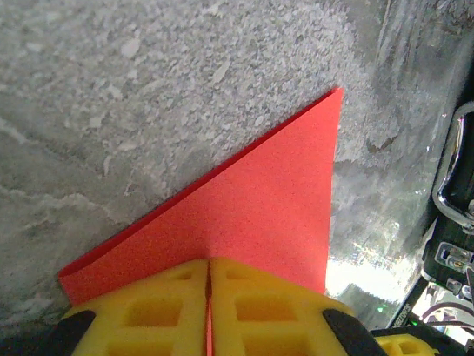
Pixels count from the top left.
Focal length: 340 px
For alignment with the paper at <268, 198>, the direction of travel is right.
Aiming the end effector at the paper at <268, 198> requires, in the camera image, a move up.
Relative to the camera, the paper at <268, 198> sits at a depth of four inches.
